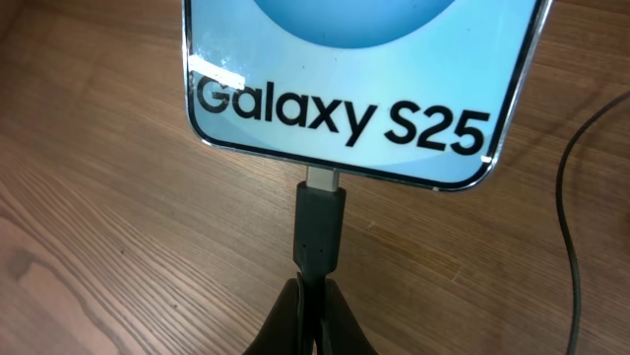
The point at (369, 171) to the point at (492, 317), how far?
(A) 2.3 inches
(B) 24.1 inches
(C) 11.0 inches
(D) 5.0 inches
C
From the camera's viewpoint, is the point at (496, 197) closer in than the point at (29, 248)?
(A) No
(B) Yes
B
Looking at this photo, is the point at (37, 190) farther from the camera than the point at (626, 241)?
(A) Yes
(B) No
A
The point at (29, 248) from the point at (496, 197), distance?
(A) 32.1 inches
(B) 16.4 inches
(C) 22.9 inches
C
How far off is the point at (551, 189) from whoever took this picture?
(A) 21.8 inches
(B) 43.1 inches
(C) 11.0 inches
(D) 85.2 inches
C
